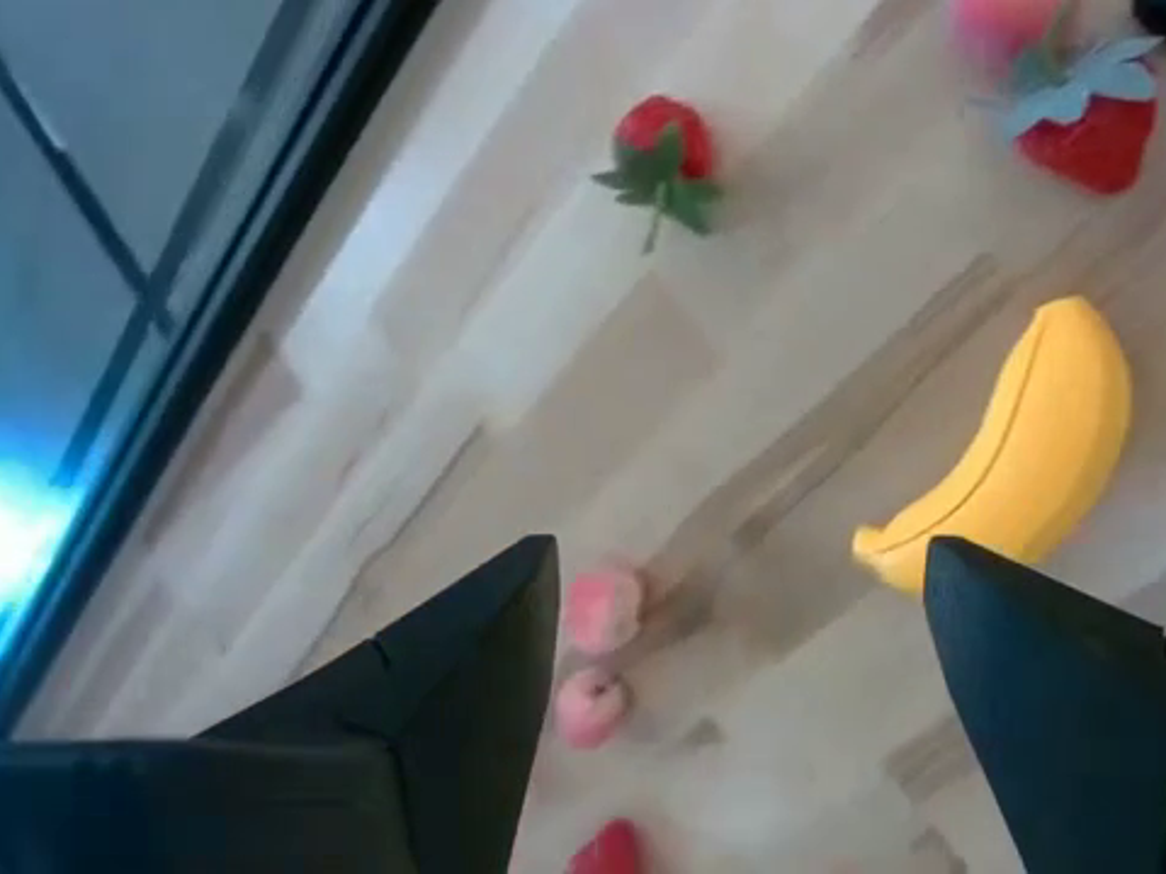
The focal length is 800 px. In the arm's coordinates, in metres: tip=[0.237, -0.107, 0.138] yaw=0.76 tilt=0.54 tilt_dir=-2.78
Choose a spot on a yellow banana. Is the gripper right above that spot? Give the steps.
Yellow banana: at (1021, 474)
Spot straight below the gripper: (964, 429)
Error right in the picture ≈ 0.020 m
Error up in the picture ≈ -0.007 m
Picture right, in the arm's axes = (cos(yaw), sin(yaw)) = (cos(0.76), sin(0.76)) = (0.725, 0.689)
Picture up, in the arm's axes = (-sin(yaw), cos(yaw)) = (-0.689, 0.725)
Move = error right × picture right + error up × picture up = 0.020 × (0.725, 0.689) + (-0.007) × (-0.689, 0.725) = (0.019, 0.009) m
Goal = tip + move = (0.237, -0.107) + (0.019, 0.009) = (0.256, -0.098) m
Distance to move = √(0.019² + 0.009²) = 0.021 m
Lined up (within 0.02 m)? 0.021 ≥ 0.02, so no
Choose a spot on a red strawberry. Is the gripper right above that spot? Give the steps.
Red strawberry: at (1089, 127)
Spot straight below the gripper: (964, 429)
Error right in the picture ≈ 0.029 m
Error up in the picture ≈ 0.079 m
Picture right, in the arm's axes = (cos(yaw), sin(yaw)) = (cos(0.76), sin(0.76)) = (0.725, 0.689)
Picture up, in the arm's axes = (-sin(yaw), cos(yaw)) = (-0.689, 0.725)
Move = error right × picture right + error up × picture up = 0.029 × (0.725, 0.689) + 0.079 × (-0.689, 0.725) = (-0.033, 0.077) m
Goal = tip + move = (0.237, -0.107) + (-0.033, 0.077) = (0.204, -0.030) m
Distance to move = √((-0.033)² + 0.077²) = 0.084 m
Lined up (within 0.02 m)? 0.084 ≥ 0.02, so no
